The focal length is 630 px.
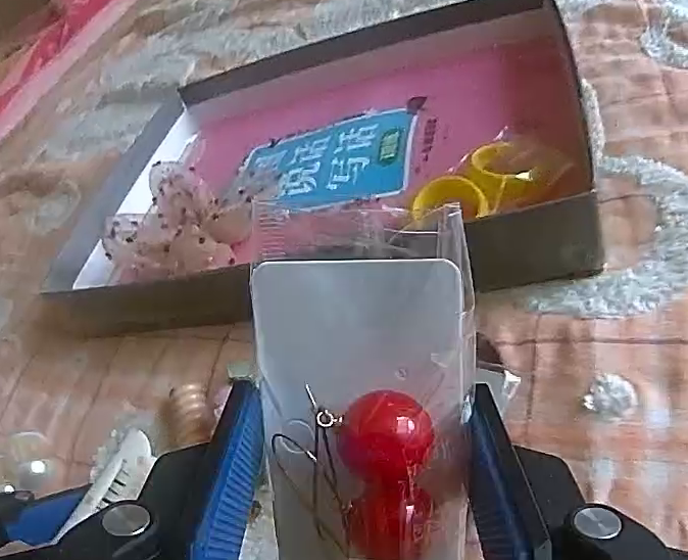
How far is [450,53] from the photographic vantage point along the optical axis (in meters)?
0.411

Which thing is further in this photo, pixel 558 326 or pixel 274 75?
pixel 274 75

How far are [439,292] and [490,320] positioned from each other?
152 mm

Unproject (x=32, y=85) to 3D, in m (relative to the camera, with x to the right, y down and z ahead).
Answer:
(-0.490, -0.297, 0.860)

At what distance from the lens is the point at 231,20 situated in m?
0.656

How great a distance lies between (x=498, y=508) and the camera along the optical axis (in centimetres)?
8.5

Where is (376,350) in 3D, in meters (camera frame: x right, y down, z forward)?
(0.006, 0.012, 0.111)

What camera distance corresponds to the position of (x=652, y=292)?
225mm

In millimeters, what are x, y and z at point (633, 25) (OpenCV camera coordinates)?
(190, -166, 356)

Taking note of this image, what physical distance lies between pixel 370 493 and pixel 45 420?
0.282 metres

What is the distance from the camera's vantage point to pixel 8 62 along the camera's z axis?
1187mm

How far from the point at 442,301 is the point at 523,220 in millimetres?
136

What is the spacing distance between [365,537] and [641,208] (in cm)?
20.8

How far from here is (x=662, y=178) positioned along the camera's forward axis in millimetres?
259

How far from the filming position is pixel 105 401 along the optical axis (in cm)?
31.5

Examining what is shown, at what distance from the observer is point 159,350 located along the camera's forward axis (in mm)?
324

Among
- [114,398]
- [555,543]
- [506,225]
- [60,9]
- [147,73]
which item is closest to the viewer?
[555,543]

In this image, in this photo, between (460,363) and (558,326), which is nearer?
(460,363)

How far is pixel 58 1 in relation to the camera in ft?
4.046

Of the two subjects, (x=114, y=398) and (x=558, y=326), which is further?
(x=114, y=398)

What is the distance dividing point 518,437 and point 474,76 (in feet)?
0.828

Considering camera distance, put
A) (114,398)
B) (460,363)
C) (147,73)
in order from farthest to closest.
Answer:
1. (147,73)
2. (114,398)
3. (460,363)
